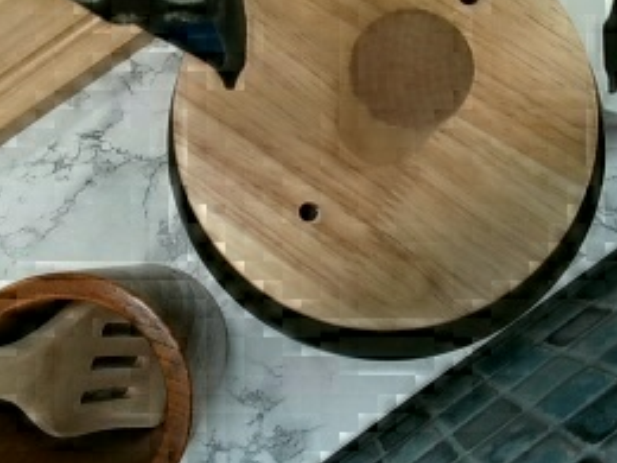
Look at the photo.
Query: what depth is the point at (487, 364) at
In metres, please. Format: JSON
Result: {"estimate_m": 0.404}
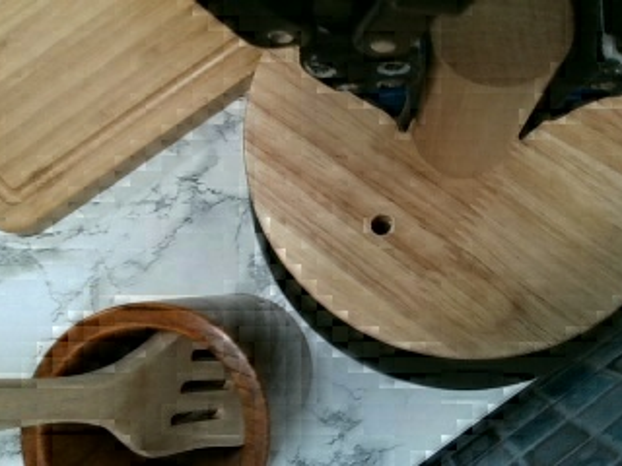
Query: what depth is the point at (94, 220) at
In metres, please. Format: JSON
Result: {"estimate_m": 0.380}
